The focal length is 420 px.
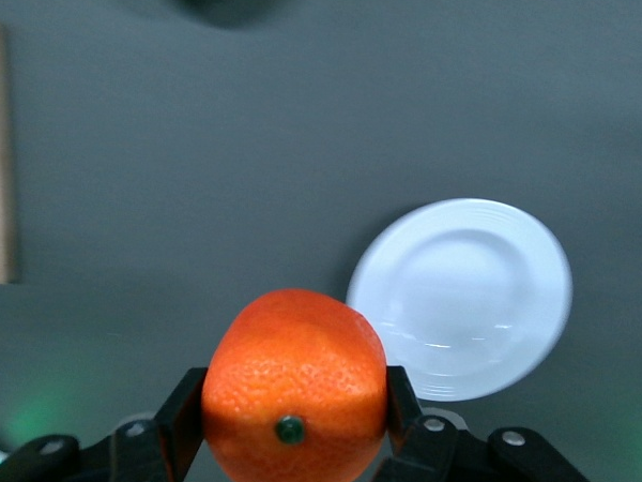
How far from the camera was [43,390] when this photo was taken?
0.452m

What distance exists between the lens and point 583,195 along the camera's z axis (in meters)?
0.416

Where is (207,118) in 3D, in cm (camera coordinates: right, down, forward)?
(-10.5, -11.3, 38.2)

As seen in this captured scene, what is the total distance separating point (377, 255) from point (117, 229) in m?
0.255

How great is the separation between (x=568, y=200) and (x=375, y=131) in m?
0.212

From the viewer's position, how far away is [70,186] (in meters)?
0.394

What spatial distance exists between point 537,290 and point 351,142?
242mm

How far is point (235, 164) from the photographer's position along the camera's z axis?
39.5 cm

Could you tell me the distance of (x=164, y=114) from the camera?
0.380m

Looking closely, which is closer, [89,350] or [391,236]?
[391,236]

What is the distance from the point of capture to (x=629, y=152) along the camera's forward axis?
406 mm

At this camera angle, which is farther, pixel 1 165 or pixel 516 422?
pixel 516 422

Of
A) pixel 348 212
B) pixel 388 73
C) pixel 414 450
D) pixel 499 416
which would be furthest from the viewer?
pixel 499 416

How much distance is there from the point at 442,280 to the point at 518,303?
0.282ft

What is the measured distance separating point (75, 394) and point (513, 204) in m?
0.511

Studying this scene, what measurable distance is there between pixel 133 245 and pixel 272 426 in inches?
13.28

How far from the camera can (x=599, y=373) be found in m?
0.479

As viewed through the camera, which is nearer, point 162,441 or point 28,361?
point 162,441

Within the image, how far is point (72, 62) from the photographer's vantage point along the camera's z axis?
365 millimetres

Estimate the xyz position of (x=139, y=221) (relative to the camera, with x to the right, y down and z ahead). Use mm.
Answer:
(-177, -19, 406)

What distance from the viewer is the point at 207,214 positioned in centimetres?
40.7

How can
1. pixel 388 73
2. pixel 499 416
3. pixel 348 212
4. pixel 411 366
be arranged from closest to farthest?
1. pixel 388 73
2. pixel 348 212
3. pixel 411 366
4. pixel 499 416

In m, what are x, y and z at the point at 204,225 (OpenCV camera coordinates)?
(-0.114, -0.015, 0.409)
